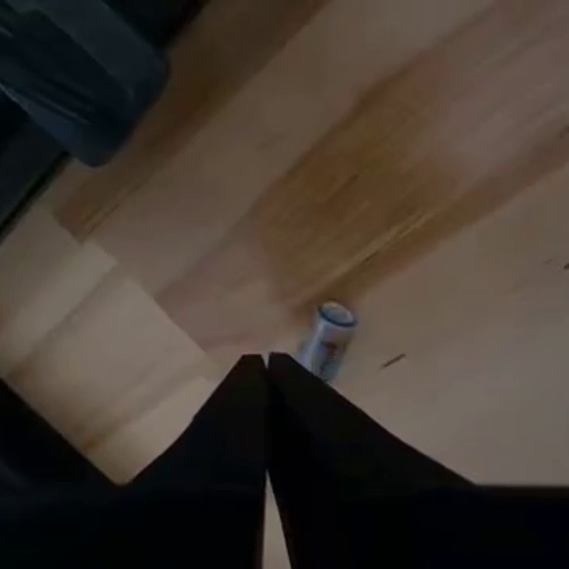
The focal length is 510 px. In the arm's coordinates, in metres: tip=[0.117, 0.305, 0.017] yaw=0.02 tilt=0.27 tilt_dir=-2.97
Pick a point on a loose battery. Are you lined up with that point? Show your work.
Loose battery: pixel (327, 335)
Spot straight below the gripper: (273, 343)
Offset right in the image: about 0.012 m
Offset up in the image: about 0.005 m
Image right, in the arm's axes = (cos(yaw), sin(yaw)) = (cos(0.02), sin(0.02)) = (1.000, 0.020)
Image up, in the arm's axes = (-sin(yaw), cos(yaw)) = (-0.020, 1.000)
Move = offset right * image right + offset up * image up = 0.012 * (1.000, 0.020) + 0.005 * (-0.020, 1.000) = (0.012, 0.005) m
Goal = tip + move = (0.117, 0.305) + (0.012, 0.005) = (0.129, 0.310) m
Distance to move = sqrt(0.012^2 + 0.005^2) = 0.013 m
Lined up (within 0.02 m)? 0.013 < 0.02, so yes
